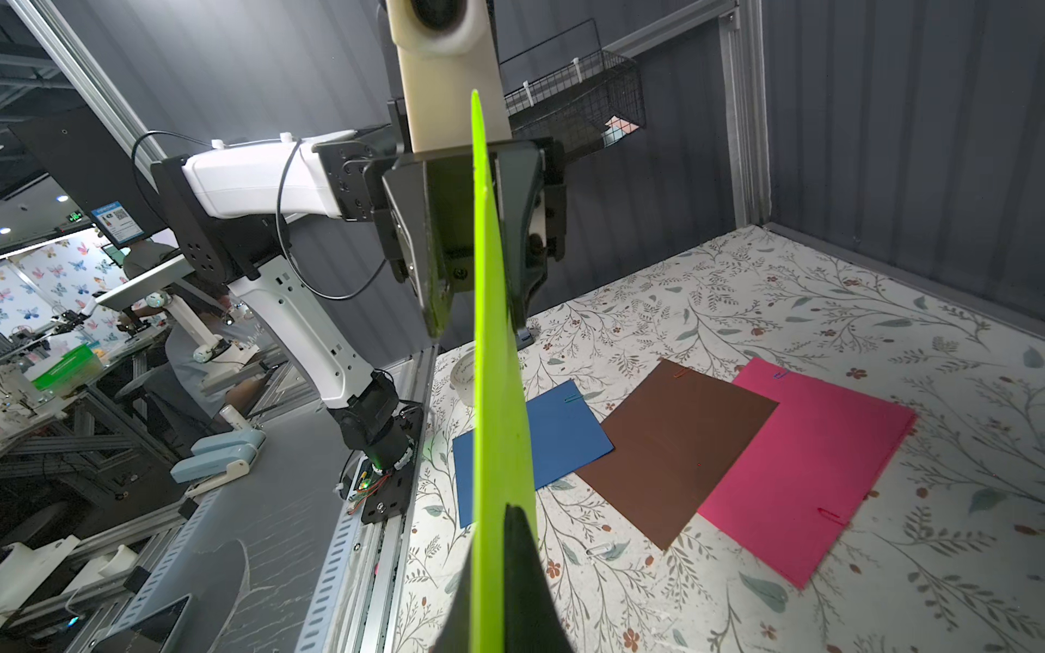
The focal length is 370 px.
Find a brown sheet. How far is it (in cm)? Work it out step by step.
Pixel: (683, 425)
Endpoints: (621, 402), (721, 478)
Size in the image = sqrt((721 - 621)**2 + (478 - 402)**2) = 126 px
Actual size ~ 14.3 cm
Distance = focal length * actual size / size in the image = 370 * 14.3 / 126 = 42.0 cm
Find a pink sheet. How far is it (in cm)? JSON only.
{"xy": [785, 499], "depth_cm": 33.6}
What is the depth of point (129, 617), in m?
0.55
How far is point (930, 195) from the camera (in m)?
0.47
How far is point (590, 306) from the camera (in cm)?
73.0
